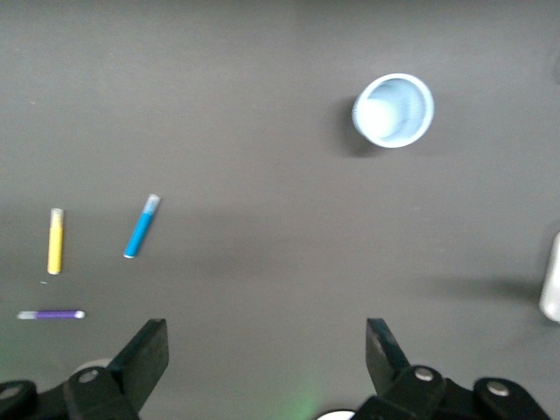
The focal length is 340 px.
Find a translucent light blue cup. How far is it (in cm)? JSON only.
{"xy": [394, 109], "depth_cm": 50.8}
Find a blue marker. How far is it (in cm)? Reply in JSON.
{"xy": [146, 216], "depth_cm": 60.1}
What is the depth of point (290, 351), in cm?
65.6
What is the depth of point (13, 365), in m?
0.73
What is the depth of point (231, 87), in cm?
53.1
